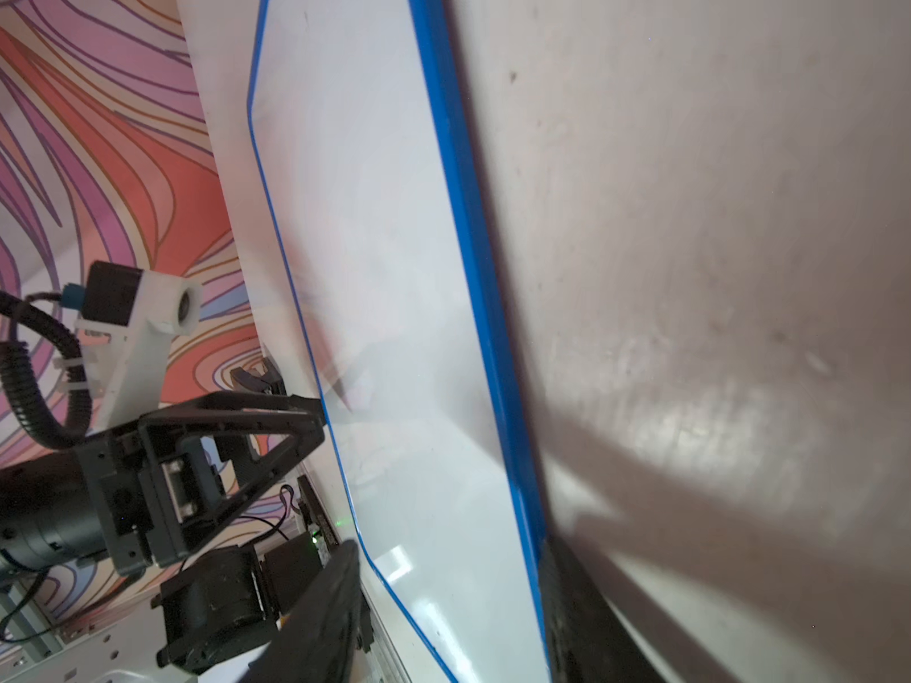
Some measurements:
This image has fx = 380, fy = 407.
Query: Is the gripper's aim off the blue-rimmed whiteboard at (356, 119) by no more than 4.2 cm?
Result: no
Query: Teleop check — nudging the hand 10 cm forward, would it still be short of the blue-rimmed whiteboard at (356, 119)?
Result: no
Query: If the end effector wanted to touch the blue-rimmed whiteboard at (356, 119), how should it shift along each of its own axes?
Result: 3.2 cm left, 9.2 cm up, 7.3 cm forward
